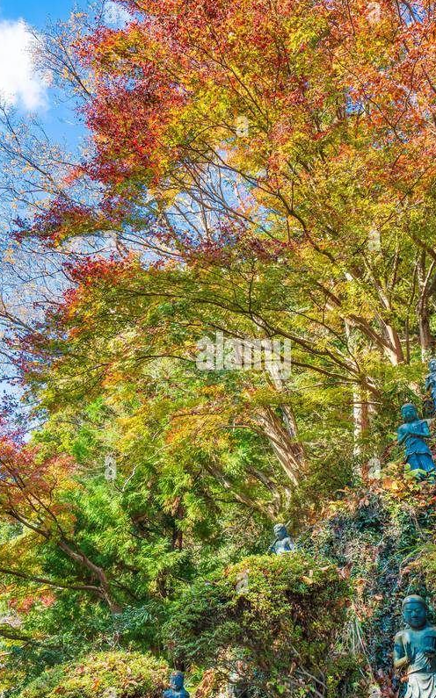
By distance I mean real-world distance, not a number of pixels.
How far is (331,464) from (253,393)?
1.98 metres

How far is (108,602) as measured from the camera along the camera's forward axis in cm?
1017

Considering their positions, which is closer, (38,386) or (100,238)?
(38,386)

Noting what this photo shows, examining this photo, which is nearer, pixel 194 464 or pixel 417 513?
pixel 417 513

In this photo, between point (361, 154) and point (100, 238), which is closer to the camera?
point (361, 154)

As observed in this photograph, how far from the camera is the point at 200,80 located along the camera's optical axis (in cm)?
732

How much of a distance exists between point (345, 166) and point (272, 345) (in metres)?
2.85

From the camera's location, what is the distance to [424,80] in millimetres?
7498

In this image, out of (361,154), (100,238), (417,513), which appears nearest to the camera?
(417,513)

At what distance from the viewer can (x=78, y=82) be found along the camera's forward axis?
11593mm

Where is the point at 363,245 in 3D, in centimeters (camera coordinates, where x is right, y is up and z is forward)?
(204, 142, 796)

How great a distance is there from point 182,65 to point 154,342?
3.55 meters

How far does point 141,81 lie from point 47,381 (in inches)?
180

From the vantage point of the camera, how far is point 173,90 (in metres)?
8.00

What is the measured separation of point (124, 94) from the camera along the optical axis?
864cm

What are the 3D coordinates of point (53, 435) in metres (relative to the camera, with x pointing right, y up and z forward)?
(-3.80, -2.05, 13.20)

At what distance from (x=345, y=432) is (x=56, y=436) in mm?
6596

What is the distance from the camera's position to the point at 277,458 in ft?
37.6

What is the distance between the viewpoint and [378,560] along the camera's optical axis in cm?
629

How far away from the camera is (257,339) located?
8.16 m

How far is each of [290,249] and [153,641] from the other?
6875 mm

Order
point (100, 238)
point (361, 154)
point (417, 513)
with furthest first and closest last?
point (100, 238) → point (361, 154) → point (417, 513)

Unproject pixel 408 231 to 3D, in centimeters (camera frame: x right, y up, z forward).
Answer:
(277, 168, 828)
